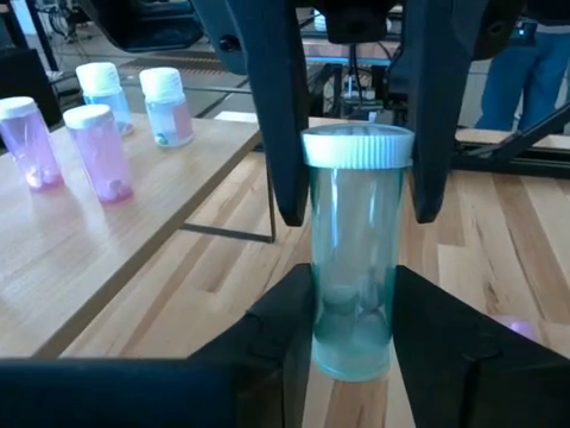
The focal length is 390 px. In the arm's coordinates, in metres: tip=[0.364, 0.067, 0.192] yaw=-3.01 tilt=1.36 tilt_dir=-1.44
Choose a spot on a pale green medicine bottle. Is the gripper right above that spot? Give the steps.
Pale green medicine bottle: at (354, 274)
Spot straight below the gripper: (357, 284)
Error right in the picture ≈ -0.002 m
Error up in the picture ≈ -0.013 m, after correcting for the viewing angle (in raw pixels, the point is above the landing spot)
Picture right, in the arm's axes = (cos(yaw), sin(yaw)) = (cos(-3.01), sin(-3.01)) = (-0.991, -0.131)
Picture up, in the arm's axes = (-sin(yaw), cos(yaw)) = (0.131, -0.991)
Move = error right * picture right + error up * picture up = -0.002 * (-0.991, -0.131) + (-0.013) * (0.131, -0.991) = (0.000, 0.013) m
Target = tip + move = (0.364, 0.067) + (0.000, 0.013) = (0.364, 0.080) m
Distance to move = sqrt(0.000^2 + 0.013^2) = 0.013 m
Lined up (within 0.02 m)? 0.013 < 0.02, so yes
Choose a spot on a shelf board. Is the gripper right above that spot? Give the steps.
Shelf board: at (118, 226)
Spot straight below the gripper: (357, 284)
Error right in the picture ≈ -0.138 m
Error up in the picture ≈ 0.116 m
Picture right, in the arm's axes = (cos(yaw), sin(yaw)) = (cos(-3.01), sin(-3.01)) = (-0.991, -0.131)
Picture up, in the arm's axes = (-sin(yaw), cos(yaw)) = (0.131, -0.991)
Move = error right * picture right + error up * picture up = -0.138 * (-0.991, -0.131) + 0.116 * (0.131, -0.991) = (0.152, -0.097) m
Target = tip + move = (0.364, 0.067) + (0.152, -0.097) = (0.516, -0.030) m
Distance to move = sqrt(0.152^2 + (-0.097)^2) = 0.180 m
Lined up (within 0.02 m)? 0.180 >= 0.02, so no
